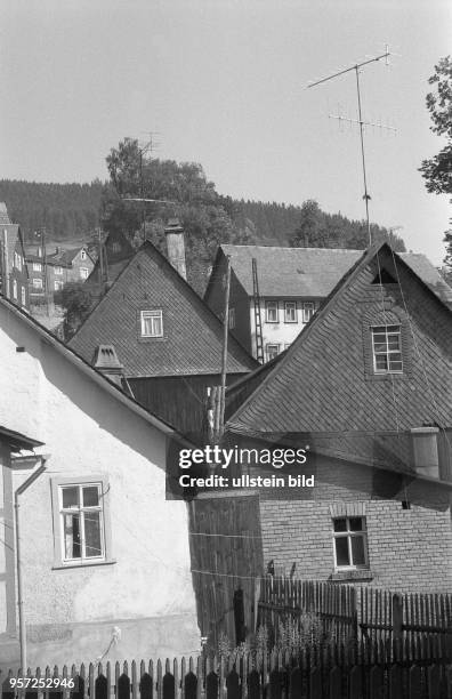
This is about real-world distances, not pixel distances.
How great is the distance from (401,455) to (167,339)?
14329 mm

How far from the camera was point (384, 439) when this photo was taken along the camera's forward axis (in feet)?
64.0

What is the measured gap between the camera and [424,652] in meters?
12.4

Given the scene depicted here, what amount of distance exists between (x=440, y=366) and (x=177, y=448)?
6.99 m

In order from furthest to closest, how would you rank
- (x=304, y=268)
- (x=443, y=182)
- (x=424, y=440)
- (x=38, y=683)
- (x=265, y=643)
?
(x=304, y=268), (x=443, y=182), (x=424, y=440), (x=265, y=643), (x=38, y=683)

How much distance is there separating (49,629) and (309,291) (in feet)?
129

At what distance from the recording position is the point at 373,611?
671 inches

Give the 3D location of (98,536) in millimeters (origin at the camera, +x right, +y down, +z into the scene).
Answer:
(-1935, 2838, 15227)

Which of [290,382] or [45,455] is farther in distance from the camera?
[290,382]

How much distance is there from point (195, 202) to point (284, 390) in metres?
31.1

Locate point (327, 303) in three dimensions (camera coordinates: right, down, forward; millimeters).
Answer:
(2101, -962, 20828)

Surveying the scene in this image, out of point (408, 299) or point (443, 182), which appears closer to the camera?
point (408, 299)

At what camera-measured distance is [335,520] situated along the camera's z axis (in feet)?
61.2

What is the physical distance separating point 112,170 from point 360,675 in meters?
39.2

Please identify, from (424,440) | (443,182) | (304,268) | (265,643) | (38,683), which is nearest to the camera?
(38,683)

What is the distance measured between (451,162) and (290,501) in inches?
539

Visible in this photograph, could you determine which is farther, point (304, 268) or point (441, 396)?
point (304, 268)

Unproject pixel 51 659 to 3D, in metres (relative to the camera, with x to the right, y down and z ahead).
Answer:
(-2.52, 4.48, 14.48)

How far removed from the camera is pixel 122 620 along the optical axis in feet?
50.0

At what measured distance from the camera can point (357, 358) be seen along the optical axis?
2056 centimetres

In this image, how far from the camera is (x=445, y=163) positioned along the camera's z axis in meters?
28.5

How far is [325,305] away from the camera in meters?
20.8

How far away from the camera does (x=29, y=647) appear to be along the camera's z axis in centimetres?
1449
